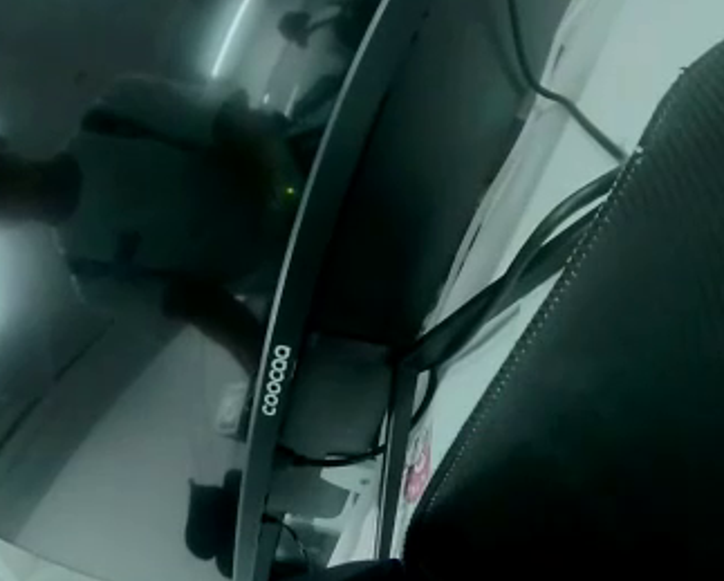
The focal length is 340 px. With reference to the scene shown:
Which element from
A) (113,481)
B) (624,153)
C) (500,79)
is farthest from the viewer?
(500,79)

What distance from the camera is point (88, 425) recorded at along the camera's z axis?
0.180 m

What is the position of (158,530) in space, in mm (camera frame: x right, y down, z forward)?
(-169, 174, 206)

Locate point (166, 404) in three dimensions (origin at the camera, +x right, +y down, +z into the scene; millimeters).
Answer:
(-113, 59, 176)

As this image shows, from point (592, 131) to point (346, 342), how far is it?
19.9 centimetres

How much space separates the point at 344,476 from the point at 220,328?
0.247 meters

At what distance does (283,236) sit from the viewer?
0.155 metres

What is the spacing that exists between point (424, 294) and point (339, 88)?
165 millimetres

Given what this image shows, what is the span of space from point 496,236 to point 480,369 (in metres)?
0.106

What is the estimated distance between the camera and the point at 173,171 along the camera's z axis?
0.483 feet

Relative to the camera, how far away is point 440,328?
20.4 cm

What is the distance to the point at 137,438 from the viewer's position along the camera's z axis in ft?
0.600

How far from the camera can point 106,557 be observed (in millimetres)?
218

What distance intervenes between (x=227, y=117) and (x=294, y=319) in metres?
0.093

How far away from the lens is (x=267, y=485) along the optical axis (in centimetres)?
19.5

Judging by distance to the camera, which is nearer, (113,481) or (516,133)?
(113,481)

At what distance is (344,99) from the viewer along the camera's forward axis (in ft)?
0.455

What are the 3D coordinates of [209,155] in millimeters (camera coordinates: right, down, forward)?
(-65, -59, 146)

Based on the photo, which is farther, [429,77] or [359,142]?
[429,77]

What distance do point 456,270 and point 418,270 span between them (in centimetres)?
3.9

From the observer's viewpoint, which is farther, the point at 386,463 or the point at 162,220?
the point at 386,463

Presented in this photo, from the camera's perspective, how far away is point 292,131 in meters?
0.144

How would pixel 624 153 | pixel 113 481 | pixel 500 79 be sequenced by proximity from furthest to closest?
1. pixel 500 79
2. pixel 113 481
3. pixel 624 153
